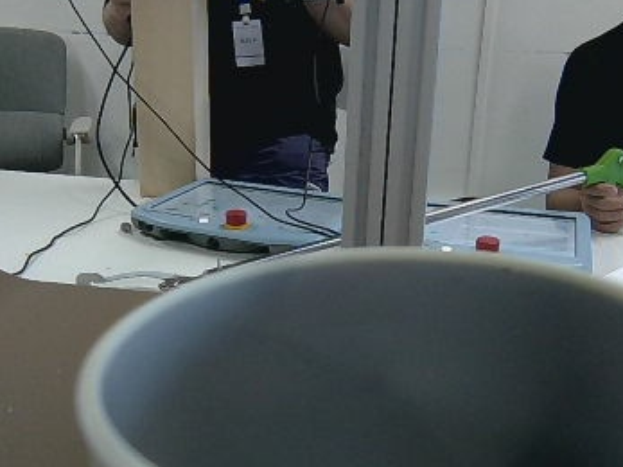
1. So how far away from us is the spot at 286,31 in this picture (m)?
Roughly 1.614m
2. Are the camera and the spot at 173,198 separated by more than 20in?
Yes
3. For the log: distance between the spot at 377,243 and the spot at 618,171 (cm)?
Roughly 67.5cm
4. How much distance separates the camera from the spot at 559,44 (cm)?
Roughly 239.3cm
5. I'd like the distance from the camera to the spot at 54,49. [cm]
Roughly 252.4cm
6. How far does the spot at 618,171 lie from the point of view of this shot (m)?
Roughly 1.169m
